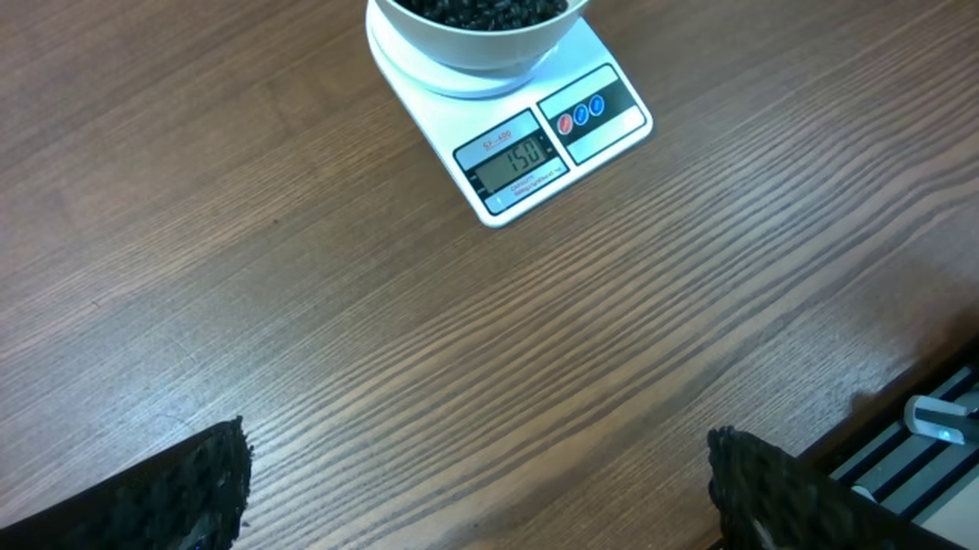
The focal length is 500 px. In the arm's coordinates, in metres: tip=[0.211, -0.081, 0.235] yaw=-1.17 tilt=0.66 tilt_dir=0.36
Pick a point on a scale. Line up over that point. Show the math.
Scale: pixel (525, 124)
Going straight down, the gripper lands at: (477, 399)
Error right in the picture ~ 0.031 m
Error up in the picture ~ 0.191 m
Picture right, in the arm's axes = (cos(yaw), sin(yaw)) = (cos(-1.17), sin(-1.17)) = (0.390, -0.921)
Picture up, in the arm's axes = (-sin(yaw), cos(yaw)) = (0.921, 0.390)
Move = error right * picture right + error up * picture up = 0.031 * (0.390, -0.921) + 0.191 * (0.921, 0.390) = (0.188, 0.046) m
New position = tip + move = (0.211, -0.081) + (0.188, 0.046) = (0.399, -0.035) m
Distance to move = sqrt(0.188**2 + 0.046**2) = 0.194 m
Lined up already (within 0.02 m)? 0.194 >= 0.02, so no
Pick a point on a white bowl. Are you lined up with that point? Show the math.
White bowl: pixel (478, 51)
Going straight down, the gripper lands at: (477, 399)
Error right in the picture ~ -0.003 m
Error up in the picture ~ 0.205 m
Picture right, in the arm's axes = (cos(yaw), sin(yaw)) = (cos(-1.17), sin(-1.17)) = (0.390, -0.921)
Picture up, in the arm's axes = (-sin(yaw), cos(yaw)) = (0.921, 0.390)
Move = error right * picture right + error up * picture up = -0.003 * (0.390, -0.921) + 0.205 * (0.921, 0.390) = (0.188, 0.083) m
New position = tip + move = (0.211, -0.081) + (0.188, 0.083) = (0.399, 0.002) m
Distance to move = sqrt(0.188**2 + 0.083**2) = 0.206 m
Lined up (within 0.02 m)? 0.206 >= 0.02, so no
